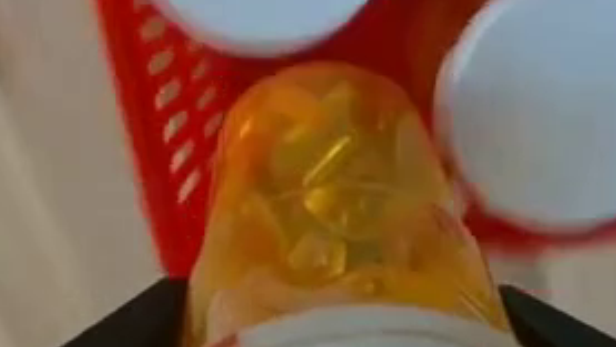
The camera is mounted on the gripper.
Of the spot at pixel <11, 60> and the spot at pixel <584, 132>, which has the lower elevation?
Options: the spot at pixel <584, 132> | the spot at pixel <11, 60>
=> the spot at pixel <11, 60>
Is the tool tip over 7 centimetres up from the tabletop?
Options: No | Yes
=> Yes
